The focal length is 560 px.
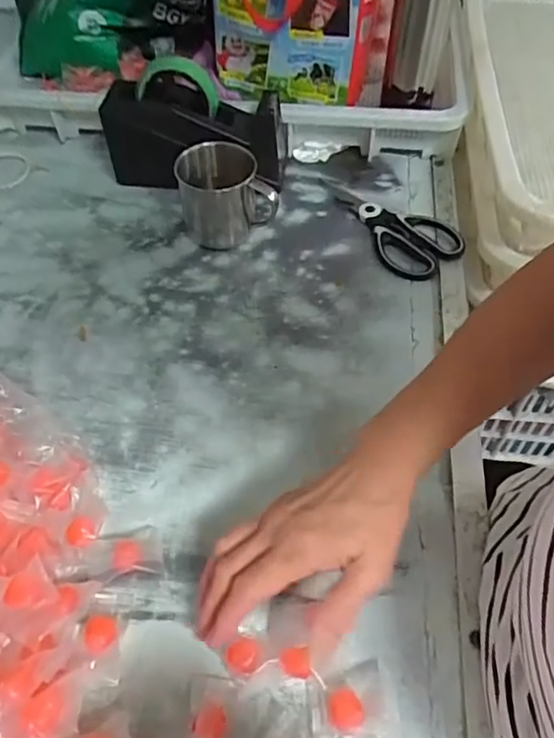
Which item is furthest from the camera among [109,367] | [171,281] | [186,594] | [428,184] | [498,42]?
[498,42]

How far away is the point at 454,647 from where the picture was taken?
360 mm

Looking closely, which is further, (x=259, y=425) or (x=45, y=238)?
(x=45, y=238)

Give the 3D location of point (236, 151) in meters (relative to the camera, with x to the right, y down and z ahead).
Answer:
(-0.043, -0.227, 0.582)

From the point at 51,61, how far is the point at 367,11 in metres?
0.402

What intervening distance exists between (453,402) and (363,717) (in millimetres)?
196

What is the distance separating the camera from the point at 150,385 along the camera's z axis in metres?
0.497

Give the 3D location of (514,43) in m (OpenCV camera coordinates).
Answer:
(0.326, -0.447, 0.765)

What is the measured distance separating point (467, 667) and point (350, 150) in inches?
22.82

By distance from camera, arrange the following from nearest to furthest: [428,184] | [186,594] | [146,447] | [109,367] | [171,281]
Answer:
[186,594] < [146,447] < [109,367] < [171,281] < [428,184]

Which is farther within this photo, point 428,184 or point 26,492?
point 428,184

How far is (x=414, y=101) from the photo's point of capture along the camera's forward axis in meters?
0.647

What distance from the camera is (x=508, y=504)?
16.17 inches

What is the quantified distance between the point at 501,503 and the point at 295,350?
217mm

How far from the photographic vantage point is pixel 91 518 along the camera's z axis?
1.370ft

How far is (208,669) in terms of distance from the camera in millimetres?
357

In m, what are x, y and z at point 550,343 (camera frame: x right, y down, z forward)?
(0.174, -0.016, 0.356)

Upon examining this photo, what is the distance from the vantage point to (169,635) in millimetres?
371

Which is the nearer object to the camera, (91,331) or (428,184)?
(91,331)

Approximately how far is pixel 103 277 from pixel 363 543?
39.8 cm

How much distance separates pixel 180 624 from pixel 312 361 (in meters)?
0.246

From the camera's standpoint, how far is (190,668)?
0.357 m

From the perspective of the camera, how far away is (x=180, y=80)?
1.967ft
